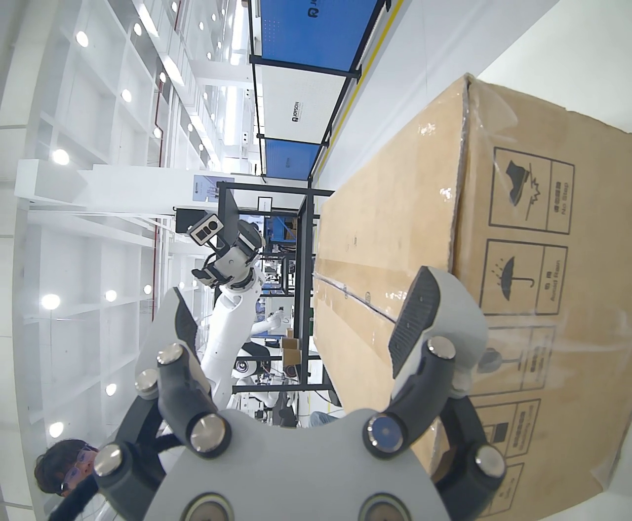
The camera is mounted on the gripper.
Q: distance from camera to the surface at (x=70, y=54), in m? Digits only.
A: 2.7
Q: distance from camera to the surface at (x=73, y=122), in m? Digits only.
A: 2.9
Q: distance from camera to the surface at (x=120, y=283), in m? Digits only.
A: 3.9
